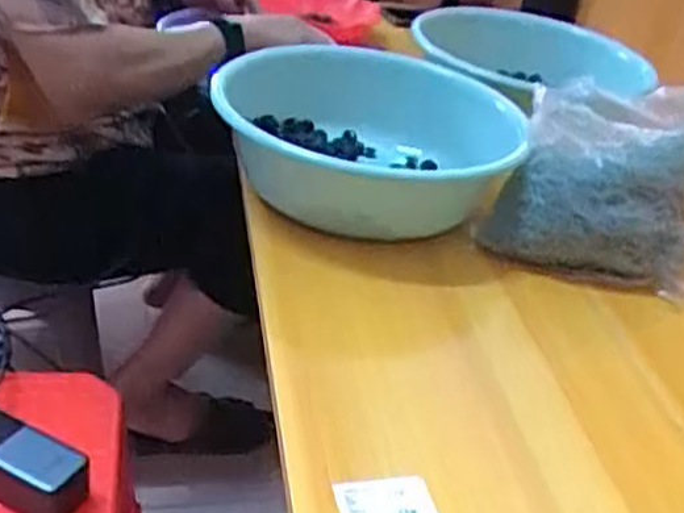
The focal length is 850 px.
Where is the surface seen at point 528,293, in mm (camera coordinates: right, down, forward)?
(168, 34, 776)

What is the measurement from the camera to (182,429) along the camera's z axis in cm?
121.2

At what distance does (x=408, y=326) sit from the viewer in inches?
30.04

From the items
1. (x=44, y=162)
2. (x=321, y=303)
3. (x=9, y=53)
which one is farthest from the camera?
(x=44, y=162)

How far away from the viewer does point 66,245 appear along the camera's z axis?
957 mm

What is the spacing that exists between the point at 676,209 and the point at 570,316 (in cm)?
13.4

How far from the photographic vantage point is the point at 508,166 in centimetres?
77.3

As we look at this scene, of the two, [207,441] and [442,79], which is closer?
[442,79]

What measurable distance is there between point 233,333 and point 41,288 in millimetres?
255

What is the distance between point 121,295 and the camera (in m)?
1.42

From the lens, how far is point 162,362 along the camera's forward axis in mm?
1207

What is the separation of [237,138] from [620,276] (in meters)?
0.36

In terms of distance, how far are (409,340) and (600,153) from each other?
23.8 centimetres

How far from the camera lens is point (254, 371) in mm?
1178

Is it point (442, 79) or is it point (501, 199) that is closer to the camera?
point (501, 199)

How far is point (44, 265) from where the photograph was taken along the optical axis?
3.157 ft

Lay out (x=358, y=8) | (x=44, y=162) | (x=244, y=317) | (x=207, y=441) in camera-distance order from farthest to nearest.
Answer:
(x=358, y=8) → (x=207, y=441) → (x=244, y=317) → (x=44, y=162)

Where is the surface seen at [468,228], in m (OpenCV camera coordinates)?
(0.123, -0.027, 0.828)

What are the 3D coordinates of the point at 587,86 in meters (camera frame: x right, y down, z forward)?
(0.255, -0.177, 0.896)

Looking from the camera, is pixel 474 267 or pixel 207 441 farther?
pixel 207 441

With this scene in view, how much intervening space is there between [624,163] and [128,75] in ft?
1.59

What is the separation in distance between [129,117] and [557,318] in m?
0.51

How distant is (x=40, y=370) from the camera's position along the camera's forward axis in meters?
0.90
